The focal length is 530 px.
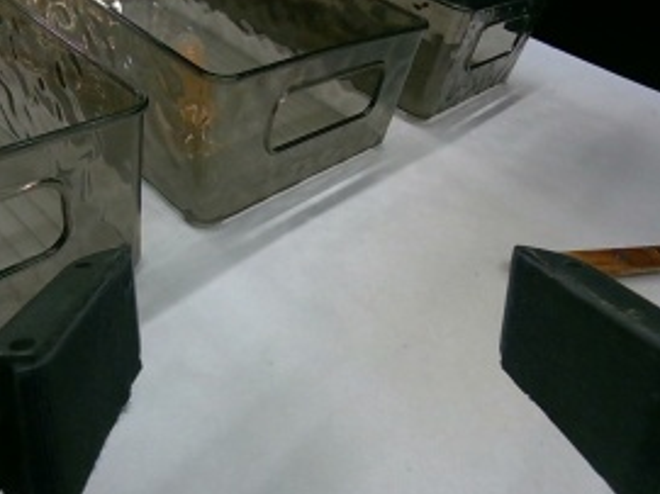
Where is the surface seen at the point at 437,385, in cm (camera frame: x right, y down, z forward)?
(4.1, 5.4, 21.1)

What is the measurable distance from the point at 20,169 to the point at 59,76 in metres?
0.077

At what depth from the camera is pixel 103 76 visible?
0.587 feet

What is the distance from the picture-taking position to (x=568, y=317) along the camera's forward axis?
8.7cm

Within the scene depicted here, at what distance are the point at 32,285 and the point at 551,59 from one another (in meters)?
0.526

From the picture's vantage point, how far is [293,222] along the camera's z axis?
261 mm

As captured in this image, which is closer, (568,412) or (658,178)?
(568,412)

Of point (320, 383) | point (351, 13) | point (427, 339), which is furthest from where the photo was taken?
point (351, 13)

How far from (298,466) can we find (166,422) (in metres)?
0.046

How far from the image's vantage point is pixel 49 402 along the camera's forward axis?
6.2 cm

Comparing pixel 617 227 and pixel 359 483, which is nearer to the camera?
pixel 359 483

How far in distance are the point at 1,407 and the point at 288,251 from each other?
0.185m

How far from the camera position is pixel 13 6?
20.0 cm

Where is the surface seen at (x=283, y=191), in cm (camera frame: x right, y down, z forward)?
(-2.5, -2.9, 27.4)

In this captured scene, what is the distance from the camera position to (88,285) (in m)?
0.079

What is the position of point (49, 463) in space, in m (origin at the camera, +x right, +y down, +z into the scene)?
(-0.035, 0.027, 0.063)

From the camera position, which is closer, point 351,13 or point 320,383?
point 320,383

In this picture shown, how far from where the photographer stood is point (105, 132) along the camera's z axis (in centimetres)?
15.7

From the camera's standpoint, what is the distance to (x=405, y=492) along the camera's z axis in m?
0.176

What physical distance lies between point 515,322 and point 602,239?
24.9cm

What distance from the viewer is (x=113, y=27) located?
0.707 ft

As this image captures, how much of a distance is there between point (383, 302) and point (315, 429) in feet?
0.232

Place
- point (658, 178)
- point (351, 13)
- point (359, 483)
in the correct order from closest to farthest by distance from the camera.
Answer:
point (359, 483)
point (351, 13)
point (658, 178)
